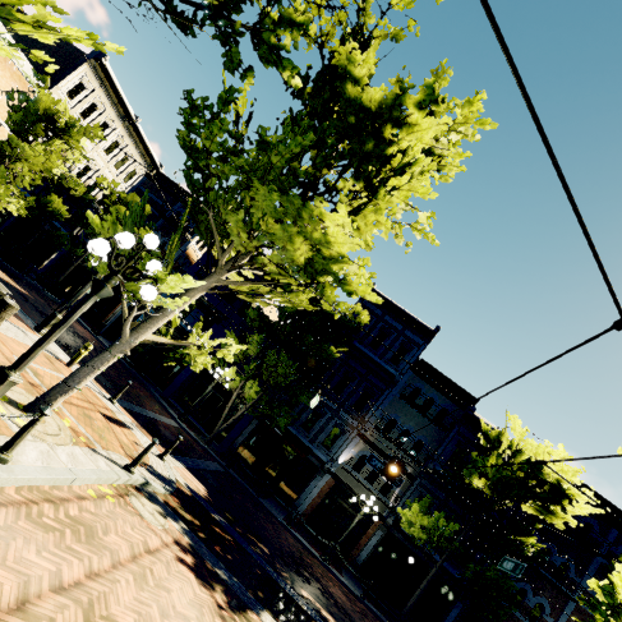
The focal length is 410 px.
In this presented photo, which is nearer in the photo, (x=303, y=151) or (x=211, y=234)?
(x=303, y=151)

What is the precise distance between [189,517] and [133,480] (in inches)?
75.5

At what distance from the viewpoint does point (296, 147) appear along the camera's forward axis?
615 centimetres

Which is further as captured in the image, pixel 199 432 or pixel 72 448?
pixel 199 432

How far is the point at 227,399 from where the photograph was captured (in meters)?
25.9

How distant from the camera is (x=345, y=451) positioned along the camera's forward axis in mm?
23885

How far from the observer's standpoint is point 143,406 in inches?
680

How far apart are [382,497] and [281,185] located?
21080mm

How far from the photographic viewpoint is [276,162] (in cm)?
637

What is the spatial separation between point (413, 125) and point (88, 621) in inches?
328

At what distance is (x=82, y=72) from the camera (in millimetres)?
27118

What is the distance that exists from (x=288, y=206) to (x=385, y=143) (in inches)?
80.9

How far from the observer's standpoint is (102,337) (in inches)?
1027

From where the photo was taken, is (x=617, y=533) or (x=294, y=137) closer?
(x=294, y=137)

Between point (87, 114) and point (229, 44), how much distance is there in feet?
99.3

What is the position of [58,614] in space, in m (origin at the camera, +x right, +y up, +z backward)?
(-2.58, -3.10, -3.86)

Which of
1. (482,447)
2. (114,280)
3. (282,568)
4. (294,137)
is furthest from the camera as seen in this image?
(482,447)

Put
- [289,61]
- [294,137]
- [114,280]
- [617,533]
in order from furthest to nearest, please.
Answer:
1. [617,533]
2. [294,137]
3. [114,280]
4. [289,61]

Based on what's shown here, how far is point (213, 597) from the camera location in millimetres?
6881

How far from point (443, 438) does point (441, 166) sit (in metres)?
19.3

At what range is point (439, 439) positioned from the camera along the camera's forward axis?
24190mm

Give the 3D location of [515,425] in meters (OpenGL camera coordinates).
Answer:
(8.78, -5.00, -17.83)

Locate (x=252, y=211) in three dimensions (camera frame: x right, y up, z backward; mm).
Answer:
(-1008, 1673, -7003)
